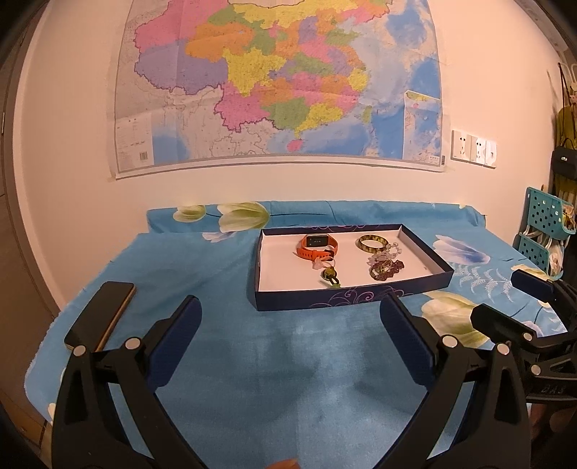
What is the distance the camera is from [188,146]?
46.2 centimetres

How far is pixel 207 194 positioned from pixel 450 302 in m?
0.544

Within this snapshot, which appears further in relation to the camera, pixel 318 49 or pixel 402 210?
pixel 402 210

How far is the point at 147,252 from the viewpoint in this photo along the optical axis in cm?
38.1

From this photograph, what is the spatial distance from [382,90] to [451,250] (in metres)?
0.400

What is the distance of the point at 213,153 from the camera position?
0.474m

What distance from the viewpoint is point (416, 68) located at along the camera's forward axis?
0.388 m

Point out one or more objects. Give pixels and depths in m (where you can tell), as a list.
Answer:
- tray (346, 298): 0.263 m
- dark phone (101, 314)
- blue floral cloth (252, 379): 0.176 m
- teal basket (548, 217)

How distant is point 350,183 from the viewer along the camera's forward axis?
0.518m

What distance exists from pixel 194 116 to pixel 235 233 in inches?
11.59

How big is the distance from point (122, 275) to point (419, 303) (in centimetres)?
47.8

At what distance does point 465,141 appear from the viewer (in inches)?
18.31

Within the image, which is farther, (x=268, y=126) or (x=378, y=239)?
(x=268, y=126)

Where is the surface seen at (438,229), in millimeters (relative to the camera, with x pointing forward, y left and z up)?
(477, -379, 9)

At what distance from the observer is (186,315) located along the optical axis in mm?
88

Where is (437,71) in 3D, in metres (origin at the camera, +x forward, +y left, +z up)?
(0.386, -0.410, 0.447)

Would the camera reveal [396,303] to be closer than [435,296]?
Yes

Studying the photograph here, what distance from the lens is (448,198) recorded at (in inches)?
21.30
